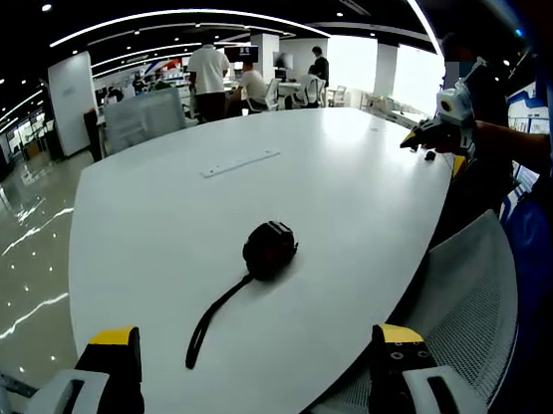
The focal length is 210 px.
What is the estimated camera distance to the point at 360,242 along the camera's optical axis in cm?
40.4

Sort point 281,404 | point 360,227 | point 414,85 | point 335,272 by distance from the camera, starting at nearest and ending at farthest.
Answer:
1. point 281,404
2. point 335,272
3. point 360,227
4. point 414,85

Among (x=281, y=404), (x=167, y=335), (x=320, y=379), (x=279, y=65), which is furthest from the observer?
(x=279, y=65)

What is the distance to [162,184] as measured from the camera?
1.854 feet

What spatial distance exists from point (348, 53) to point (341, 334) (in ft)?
19.998

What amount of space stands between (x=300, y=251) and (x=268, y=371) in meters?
0.221

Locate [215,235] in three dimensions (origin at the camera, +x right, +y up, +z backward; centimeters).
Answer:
(-12.2, -5.6, -41.1)

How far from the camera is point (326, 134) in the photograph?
0.921 meters

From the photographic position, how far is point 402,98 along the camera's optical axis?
3721 mm

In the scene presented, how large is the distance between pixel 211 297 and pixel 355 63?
5.897m

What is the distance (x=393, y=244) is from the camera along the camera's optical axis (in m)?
0.399

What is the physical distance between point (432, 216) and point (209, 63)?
8.265ft

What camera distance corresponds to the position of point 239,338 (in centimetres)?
25.3

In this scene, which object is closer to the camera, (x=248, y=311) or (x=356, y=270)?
(x=248, y=311)

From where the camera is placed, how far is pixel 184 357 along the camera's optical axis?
221mm

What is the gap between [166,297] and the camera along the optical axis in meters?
0.295

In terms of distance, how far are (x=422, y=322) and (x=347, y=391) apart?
0.173 meters

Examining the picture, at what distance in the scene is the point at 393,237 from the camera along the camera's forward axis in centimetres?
41.6

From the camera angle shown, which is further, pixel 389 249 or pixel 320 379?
pixel 389 249

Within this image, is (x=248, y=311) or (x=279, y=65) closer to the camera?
(x=248, y=311)

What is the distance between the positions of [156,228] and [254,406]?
1.321 feet

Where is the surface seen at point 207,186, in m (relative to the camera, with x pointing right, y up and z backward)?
(-0.185, 0.057, -0.552)

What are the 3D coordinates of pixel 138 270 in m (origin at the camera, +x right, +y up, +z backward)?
(-0.266, -0.117, -0.331)
